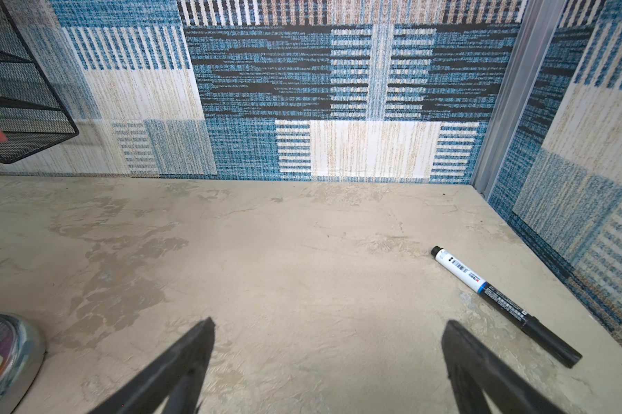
The side-to-side move that centers the gripper on the black-and-white marker is 17.9 centimeters to the right.
The forward offset of the black-and-white marker from the gripper's fingertips along the gripper's axis is 10.6 centimeters.
